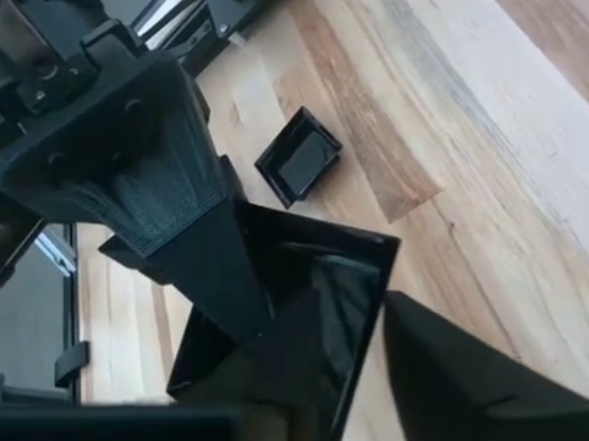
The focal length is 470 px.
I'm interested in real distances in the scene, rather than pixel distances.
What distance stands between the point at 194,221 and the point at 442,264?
0.179m

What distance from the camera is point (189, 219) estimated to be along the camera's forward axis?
144 millimetres

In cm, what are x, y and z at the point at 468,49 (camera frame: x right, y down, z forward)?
(11.6, -11.3, 30.9)

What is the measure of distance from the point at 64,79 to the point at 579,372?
0.244 meters

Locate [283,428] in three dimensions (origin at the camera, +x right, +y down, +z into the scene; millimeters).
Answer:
(-1, 25, 56)

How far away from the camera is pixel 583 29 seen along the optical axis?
0.866 ft

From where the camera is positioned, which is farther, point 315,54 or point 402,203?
point 315,54

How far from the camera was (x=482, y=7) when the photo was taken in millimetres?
313

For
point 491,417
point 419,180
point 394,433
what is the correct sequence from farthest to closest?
point 419,180
point 394,433
point 491,417

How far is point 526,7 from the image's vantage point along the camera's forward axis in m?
0.292

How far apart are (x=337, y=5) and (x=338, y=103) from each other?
0.100 metres

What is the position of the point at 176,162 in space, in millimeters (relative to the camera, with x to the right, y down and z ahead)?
(-36, -18, 147)

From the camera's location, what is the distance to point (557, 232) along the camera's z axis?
0.790 feet

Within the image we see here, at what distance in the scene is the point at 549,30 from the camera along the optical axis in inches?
10.91

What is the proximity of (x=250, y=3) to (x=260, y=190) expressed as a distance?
0.620ft

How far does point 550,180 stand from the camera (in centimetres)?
25.1

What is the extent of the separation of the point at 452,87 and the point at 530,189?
9.2 centimetres

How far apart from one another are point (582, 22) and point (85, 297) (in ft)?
1.688

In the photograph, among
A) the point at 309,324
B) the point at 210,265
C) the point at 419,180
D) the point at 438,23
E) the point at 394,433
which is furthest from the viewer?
the point at 438,23

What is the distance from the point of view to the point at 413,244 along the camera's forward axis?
29.2cm

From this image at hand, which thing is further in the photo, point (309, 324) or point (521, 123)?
point (521, 123)

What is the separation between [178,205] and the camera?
0.145m

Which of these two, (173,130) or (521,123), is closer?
(173,130)
